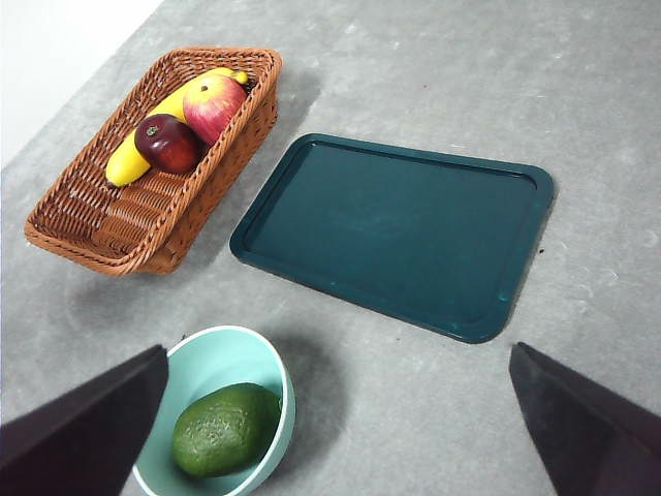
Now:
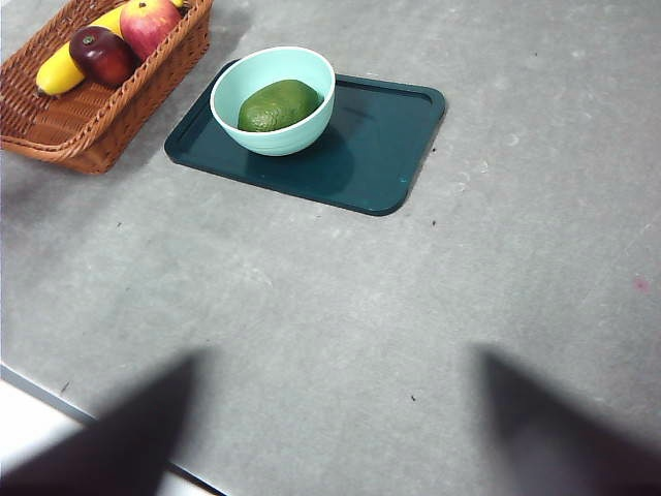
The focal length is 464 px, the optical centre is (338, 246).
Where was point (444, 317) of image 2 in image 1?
out of view
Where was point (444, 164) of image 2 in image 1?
[557, 273]
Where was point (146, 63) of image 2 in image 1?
[208, 156]
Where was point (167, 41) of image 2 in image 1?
[230, 128]
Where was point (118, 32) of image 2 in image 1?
[182, 118]
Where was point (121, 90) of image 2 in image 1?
[183, 190]
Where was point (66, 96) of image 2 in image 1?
[136, 183]
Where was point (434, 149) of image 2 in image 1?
[542, 250]
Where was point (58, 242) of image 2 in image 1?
[124, 355]
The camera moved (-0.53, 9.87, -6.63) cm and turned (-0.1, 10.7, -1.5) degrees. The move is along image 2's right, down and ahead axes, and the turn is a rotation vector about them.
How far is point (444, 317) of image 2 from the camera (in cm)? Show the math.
Same point in image 1: out of view, so can't triangulate
Depth by eye ≈ 35.6 cm
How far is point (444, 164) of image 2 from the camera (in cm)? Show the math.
Same point in image 1: (557, 273)
Lens distortion: small
Without the rotation = (557, 273) rotated by (0.1, -10.7, 1.5) degrees = (458, 275)
Shift in y = 275 - 164 = 111 px
Pixels from centre = 275 - 246 = 29 px
Depth = (focal length × move down - pixels from centre × move ahead) / shift = (464 × 9.87 - 29 × (-6.63)) / 111 = (4579.68 - (-192.27)) / 111 = 4771.95 / 111 = 43.0 cm
